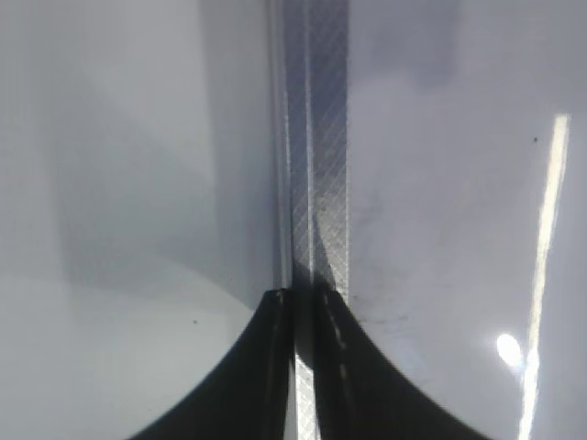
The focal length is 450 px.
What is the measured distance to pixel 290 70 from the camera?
111 millimetres

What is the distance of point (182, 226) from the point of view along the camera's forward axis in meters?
0.133

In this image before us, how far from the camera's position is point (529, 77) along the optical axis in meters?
0.128

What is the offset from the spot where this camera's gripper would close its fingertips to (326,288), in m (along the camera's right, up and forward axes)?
(0.006, 0.012, 0.008)

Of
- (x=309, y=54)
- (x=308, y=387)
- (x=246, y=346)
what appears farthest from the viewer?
(x=308, y=387)

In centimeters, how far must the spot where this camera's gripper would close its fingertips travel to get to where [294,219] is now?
3.2

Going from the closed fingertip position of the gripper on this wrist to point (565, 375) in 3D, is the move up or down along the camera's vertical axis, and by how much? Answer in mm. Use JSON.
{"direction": "down", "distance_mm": 24}

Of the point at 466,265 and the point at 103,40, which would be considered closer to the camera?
the point at 103,40

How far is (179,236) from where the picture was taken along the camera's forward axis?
0.134 metres

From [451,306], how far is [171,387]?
0.093 m

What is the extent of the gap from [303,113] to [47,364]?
106 millimetres

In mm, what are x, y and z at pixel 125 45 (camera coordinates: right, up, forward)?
(-43, 41, 116)

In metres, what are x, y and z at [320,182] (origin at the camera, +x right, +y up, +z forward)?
(0.007, 0.006, 0.119)

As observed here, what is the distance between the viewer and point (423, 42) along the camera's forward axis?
4.55 inches

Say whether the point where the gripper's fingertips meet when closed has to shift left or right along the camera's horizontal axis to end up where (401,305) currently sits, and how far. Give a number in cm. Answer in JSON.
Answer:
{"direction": "right", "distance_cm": 3.0}

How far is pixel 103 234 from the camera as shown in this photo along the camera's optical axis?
0.423 feet

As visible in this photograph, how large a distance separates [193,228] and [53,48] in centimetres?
5.9

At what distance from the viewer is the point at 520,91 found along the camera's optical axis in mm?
128

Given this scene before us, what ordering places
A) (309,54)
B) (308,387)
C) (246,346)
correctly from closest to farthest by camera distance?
(246,346)
(309,54)
(308,387)

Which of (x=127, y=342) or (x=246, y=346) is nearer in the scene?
(x=246, y=346)

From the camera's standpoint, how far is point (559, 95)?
0.436 feet

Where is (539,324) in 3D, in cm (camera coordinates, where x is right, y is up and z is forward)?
(8.1, -3.9, 14.9)

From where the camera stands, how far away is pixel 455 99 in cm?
12.2

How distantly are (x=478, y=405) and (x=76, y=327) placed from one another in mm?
133

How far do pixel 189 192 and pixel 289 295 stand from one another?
0.042 m

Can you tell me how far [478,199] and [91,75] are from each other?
0.111 metres
